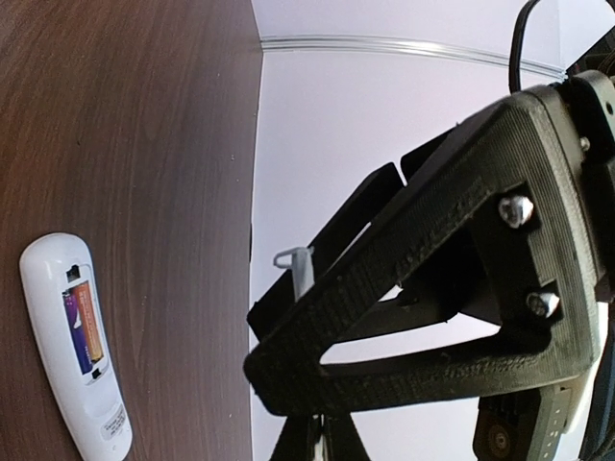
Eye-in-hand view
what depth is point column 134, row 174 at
8.5 inches
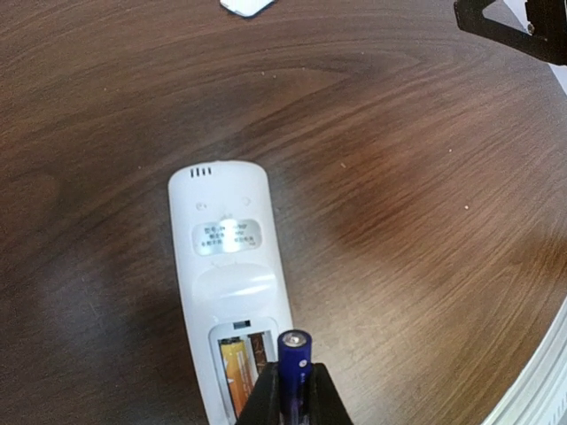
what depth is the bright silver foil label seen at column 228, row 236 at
4.5 inches
